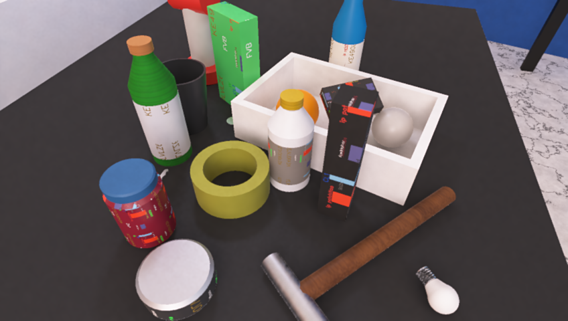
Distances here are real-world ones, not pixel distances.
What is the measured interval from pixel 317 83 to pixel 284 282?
412 millimetres

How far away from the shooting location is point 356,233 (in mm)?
447

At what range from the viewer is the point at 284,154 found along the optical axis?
1.463 ft

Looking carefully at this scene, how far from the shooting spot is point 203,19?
630 millimetres

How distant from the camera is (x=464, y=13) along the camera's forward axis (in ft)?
3.341

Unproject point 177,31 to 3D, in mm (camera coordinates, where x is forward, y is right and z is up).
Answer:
(900, -289, 349)

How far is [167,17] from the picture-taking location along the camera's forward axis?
38.29 inches

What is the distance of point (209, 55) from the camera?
0.680 m

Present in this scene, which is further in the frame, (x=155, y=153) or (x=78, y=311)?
(x=155, y=153)

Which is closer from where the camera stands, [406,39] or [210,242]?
[210,242]

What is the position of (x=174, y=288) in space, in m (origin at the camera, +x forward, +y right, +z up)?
(0.354, -0.117, -0.137)

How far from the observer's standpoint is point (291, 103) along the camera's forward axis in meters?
0.408

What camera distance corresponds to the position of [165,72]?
0.449 metres

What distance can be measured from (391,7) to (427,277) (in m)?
0.925

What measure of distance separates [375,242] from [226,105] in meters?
0.396

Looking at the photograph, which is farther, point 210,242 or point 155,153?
point 155,153

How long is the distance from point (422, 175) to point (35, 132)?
2.197 ft
